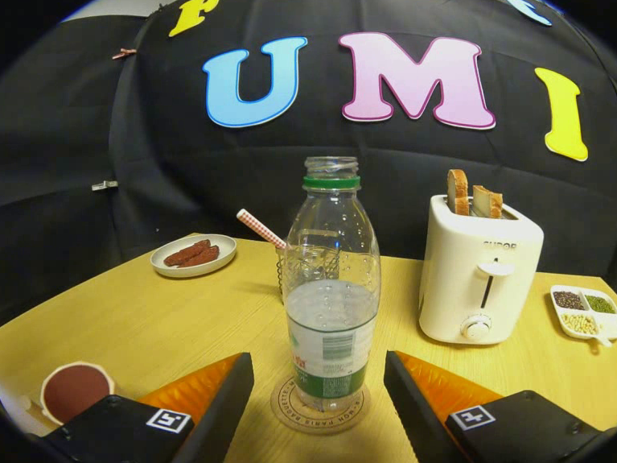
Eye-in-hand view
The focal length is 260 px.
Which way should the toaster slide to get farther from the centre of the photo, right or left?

right

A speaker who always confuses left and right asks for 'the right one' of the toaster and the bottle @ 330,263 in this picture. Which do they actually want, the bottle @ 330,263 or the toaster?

the bottle

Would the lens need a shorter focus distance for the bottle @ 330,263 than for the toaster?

yes

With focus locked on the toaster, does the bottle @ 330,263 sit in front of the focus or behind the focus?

in front of the focus

